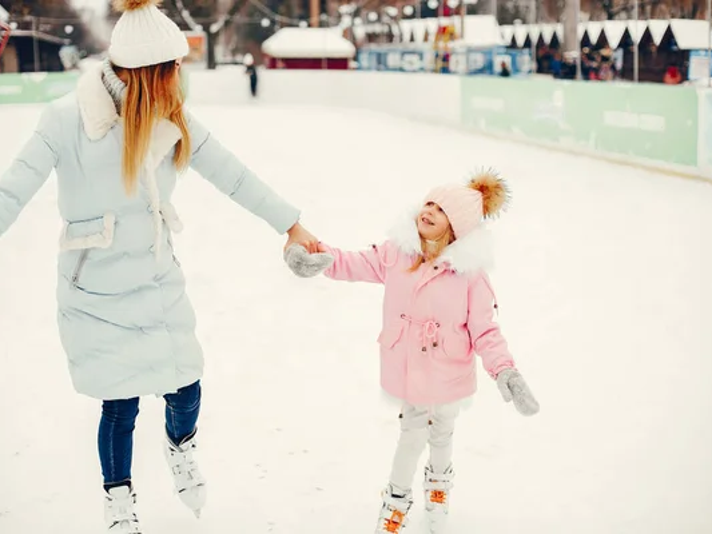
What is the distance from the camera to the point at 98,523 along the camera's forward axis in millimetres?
2566

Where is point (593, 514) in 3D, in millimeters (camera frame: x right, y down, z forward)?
(594, 619, 2610)

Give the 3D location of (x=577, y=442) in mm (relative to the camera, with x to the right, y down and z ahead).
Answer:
(657, 521, 3097)

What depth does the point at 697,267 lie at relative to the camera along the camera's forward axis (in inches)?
217

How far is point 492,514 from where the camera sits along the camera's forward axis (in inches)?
103

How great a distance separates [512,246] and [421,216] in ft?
12.8

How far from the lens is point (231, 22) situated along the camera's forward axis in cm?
2435

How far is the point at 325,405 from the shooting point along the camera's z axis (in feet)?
11.2

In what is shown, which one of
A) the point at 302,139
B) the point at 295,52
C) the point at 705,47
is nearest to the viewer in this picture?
the point at 705,47

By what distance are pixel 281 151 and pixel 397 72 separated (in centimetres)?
654

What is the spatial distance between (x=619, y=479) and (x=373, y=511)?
696mm

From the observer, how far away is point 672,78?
9548mm

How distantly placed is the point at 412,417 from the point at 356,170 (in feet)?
25.5

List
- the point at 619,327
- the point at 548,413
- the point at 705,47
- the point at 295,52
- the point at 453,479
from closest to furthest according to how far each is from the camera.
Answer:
the point at 453,479 < the point at 548,413 < the point at 619,327 < the point at 705,47 < the point at 295,52

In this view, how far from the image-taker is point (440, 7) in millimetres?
18553

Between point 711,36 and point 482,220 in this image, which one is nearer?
point 482,220

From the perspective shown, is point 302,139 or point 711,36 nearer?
point 711,36

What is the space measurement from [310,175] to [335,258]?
7.33m

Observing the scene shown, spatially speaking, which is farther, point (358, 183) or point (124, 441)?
point (358, 183)

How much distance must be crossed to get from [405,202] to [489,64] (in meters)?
7.67

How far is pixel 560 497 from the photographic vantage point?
2.71 meters

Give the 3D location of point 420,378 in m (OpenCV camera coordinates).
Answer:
(0.14, 0.25, 2.32)

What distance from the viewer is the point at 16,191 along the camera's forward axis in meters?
2.07
